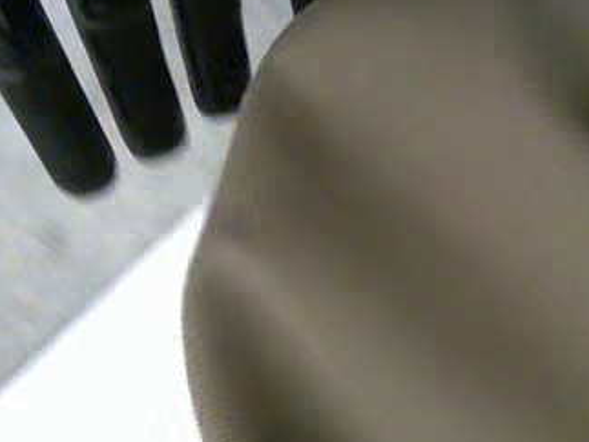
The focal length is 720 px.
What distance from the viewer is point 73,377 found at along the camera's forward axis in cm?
53.2

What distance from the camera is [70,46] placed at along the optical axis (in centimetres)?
70.9

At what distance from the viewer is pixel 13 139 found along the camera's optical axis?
661mm

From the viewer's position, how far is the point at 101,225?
0.703 m

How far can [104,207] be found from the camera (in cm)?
70.9

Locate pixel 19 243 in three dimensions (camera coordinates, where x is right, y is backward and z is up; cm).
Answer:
(-24.6, -64.9, -2.1)

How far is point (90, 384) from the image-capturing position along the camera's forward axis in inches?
19.52

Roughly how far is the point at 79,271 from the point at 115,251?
4.3 centimetres

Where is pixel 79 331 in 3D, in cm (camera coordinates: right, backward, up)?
(-19.0, -63.4, -9.8)

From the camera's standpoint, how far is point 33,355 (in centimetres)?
64.1

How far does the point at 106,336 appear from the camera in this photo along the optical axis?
568 millimetres

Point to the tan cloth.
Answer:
[502,375]
